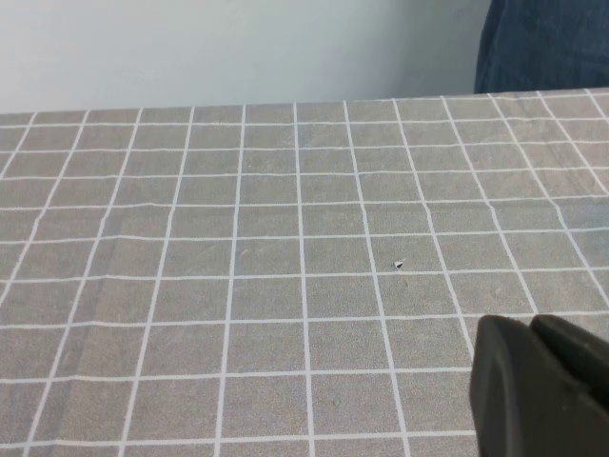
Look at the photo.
depth to pixel (528, 412) (cm): 7.6
